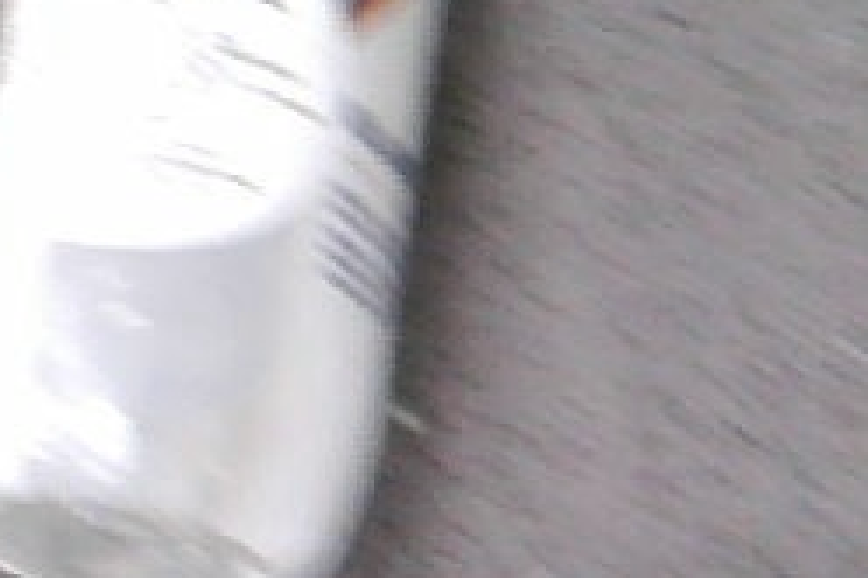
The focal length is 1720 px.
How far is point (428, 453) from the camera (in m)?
0.313
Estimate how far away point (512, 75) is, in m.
0.353
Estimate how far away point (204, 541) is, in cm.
26.1
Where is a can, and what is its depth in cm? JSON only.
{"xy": [180, 215], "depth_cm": 26.4}
